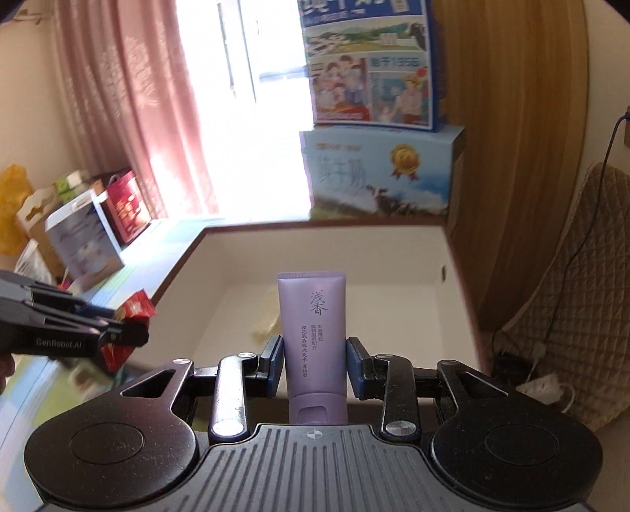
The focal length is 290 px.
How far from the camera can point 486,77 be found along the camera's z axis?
40.7 cm

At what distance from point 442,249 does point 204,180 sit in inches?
57.86

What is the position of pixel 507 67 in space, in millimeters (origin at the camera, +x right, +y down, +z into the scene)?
(382, -407, 378)

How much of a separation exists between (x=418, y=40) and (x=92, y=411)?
484mm

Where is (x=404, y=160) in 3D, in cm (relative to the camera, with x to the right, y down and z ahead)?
(13.4, -16.7, 40.4)

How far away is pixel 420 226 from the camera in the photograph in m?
0.360

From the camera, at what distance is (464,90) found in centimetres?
43.7

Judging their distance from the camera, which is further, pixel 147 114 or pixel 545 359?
pixel 147 114

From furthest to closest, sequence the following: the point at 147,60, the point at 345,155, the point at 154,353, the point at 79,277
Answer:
the point at 147,60
the point at 79,277
the point at 345,155
the point at 154,353

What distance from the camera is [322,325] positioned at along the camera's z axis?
0.126m

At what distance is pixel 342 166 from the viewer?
474 millimetres

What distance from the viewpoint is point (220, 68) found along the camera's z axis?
123.1 centimetres

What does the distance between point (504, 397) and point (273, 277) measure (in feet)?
1.373

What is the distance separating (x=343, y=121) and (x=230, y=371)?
1.559 feet

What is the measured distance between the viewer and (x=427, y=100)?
13.99 inches

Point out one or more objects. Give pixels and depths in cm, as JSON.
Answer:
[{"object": "lilac plastic tube", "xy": [315, 335], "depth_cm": 12.5}]

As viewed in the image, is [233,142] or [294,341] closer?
[294,341]

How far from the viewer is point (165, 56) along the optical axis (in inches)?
41.21
